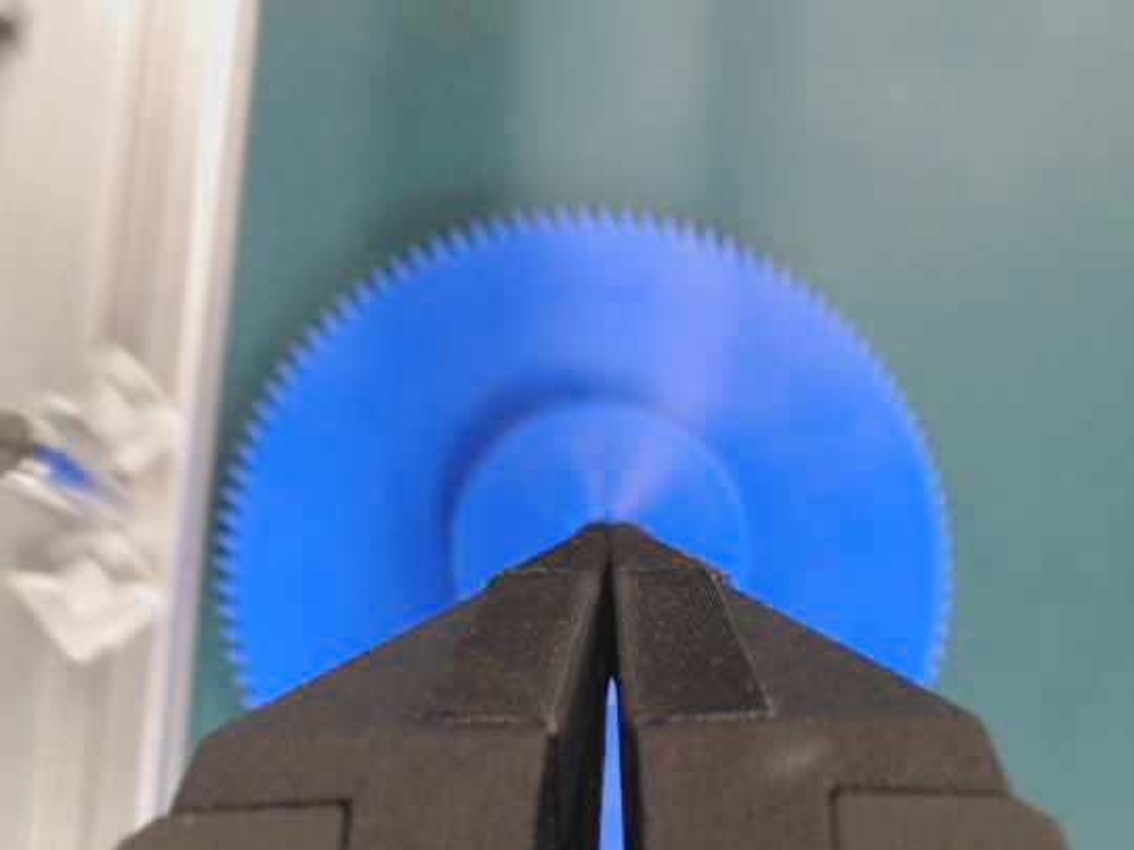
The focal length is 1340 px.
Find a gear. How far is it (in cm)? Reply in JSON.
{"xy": [589, 357], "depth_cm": 30.1}
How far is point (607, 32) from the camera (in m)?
0.324
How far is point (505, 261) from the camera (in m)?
0.304
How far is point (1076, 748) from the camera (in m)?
0.310
